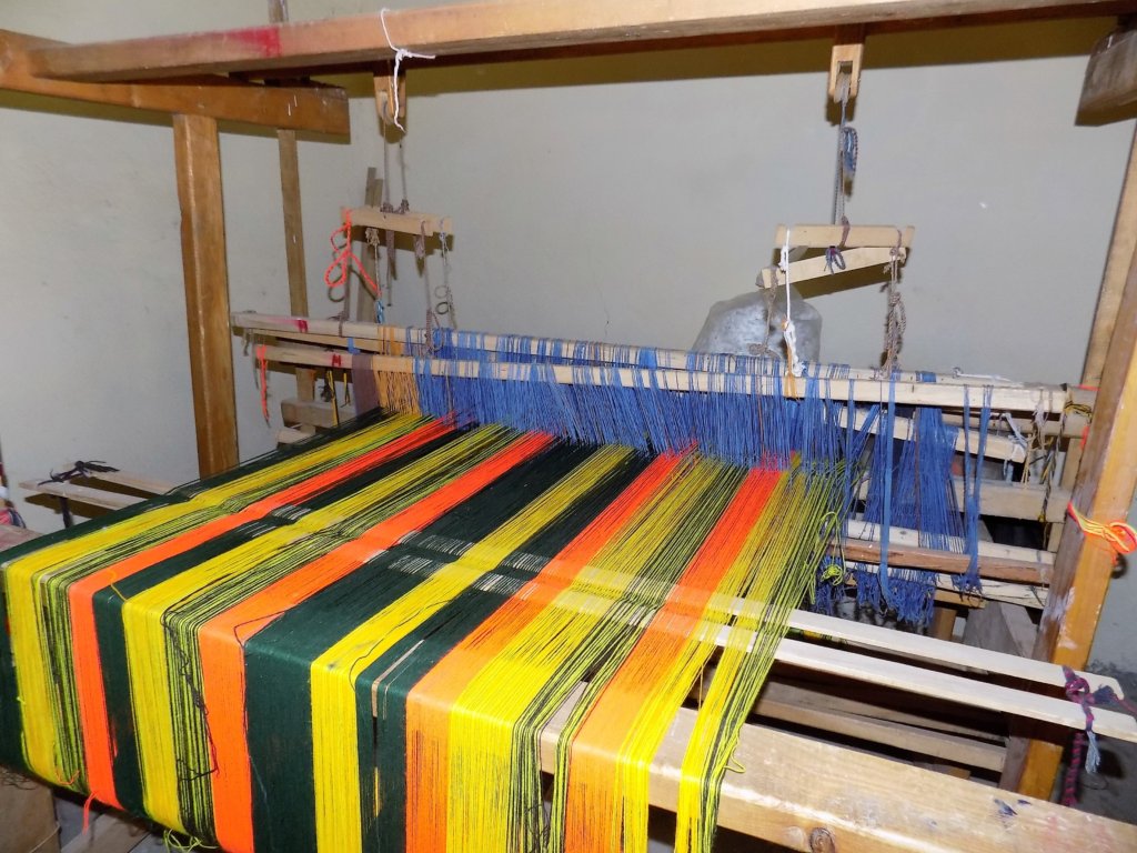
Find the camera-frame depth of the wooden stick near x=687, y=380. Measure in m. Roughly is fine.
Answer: 1.6m.
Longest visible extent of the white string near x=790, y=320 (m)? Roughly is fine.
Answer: 0.2m.
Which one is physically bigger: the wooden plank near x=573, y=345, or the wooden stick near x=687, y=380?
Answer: The wooden plank.
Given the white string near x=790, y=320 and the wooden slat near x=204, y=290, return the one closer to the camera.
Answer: The white string.
